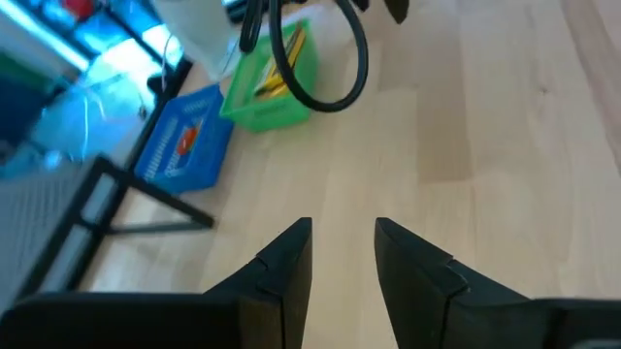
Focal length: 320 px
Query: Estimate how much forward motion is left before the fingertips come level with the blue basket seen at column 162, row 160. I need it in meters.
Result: 0.351
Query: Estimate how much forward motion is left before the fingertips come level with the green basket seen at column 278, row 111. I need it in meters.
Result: 0.299
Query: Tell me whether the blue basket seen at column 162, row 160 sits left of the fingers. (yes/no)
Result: Yes.
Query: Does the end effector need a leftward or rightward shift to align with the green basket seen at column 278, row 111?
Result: left
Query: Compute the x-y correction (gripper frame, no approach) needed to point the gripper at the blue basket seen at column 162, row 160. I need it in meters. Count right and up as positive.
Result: (-0.237, -0.080)
